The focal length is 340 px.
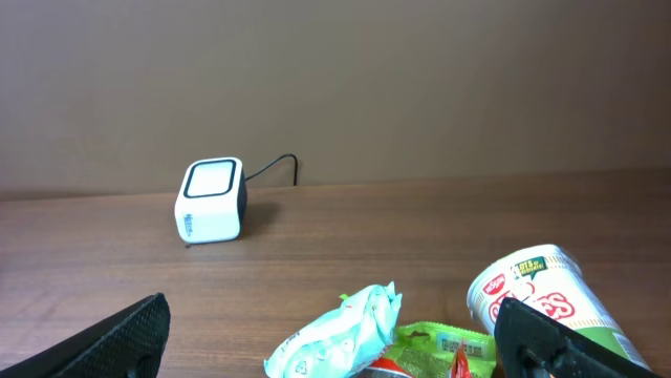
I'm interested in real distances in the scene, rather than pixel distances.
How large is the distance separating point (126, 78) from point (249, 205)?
0.309 m

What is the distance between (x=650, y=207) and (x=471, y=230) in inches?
10.41

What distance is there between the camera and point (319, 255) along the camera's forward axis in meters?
0.442

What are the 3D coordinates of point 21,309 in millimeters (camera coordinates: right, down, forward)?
(-364, 142, 395)

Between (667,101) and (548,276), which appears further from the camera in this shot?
(667,101)

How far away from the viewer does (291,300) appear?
1.221 ft

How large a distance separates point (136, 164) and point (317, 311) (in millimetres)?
510

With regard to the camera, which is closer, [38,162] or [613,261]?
[613,261]

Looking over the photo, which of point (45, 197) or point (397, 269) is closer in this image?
point (397, 269)

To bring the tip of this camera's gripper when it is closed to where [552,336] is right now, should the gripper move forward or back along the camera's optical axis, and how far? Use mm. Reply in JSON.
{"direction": "back", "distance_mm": 24}

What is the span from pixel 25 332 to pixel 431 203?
0.536 m

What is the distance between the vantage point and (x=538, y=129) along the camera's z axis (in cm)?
57.7

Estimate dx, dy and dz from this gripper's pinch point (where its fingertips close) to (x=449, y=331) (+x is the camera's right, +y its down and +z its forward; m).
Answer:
(0.097, 0.083, 0.185)

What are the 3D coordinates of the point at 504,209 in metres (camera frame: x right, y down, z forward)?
(0.259, 0.032, 0.509)

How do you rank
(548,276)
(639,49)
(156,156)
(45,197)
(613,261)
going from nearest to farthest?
(548,276)
(613,261)
(639,49)
(156,156)
(45,197)

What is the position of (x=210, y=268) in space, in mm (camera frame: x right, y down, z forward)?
(-157, 103, 435)

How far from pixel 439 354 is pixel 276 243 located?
266mm

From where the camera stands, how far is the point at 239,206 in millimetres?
490

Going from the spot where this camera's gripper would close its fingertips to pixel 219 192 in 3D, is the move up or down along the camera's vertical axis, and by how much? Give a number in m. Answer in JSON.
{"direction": "up", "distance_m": 0.028}

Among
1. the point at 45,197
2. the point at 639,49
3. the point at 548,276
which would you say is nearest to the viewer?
the point at 548,276

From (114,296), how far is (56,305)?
0.066 metres

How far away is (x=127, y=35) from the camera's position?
21.97 inches

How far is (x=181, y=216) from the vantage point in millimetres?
474

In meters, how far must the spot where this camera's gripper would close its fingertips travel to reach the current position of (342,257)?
0.343

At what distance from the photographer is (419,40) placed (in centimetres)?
53.0

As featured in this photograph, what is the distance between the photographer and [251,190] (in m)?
0.647

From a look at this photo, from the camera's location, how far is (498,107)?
56.6 centimetres
